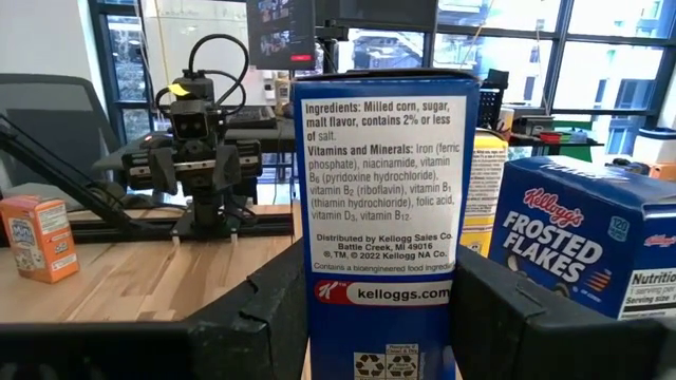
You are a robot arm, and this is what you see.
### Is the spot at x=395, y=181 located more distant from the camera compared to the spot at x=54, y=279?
nope

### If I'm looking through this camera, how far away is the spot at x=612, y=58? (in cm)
386.9

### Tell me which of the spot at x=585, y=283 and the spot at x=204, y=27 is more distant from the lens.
spot at x=204, y=27

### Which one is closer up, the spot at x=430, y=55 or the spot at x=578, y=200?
spot at x=578, y=200

